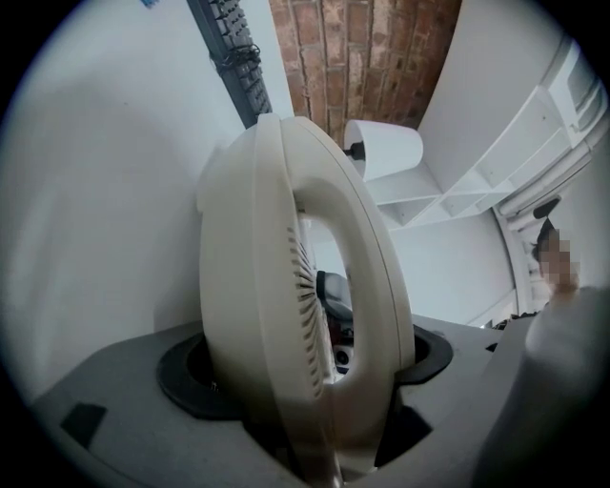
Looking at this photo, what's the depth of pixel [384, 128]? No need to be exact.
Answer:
25 centimeters.
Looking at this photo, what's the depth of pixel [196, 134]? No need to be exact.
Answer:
10 centimeters.
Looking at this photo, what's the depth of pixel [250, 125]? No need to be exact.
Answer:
18 centimeters.
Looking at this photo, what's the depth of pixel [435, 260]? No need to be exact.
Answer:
74 centimeters.
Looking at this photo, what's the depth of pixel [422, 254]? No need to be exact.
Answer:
75 centimeters.
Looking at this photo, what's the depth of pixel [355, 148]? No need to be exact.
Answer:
31 centimeters.
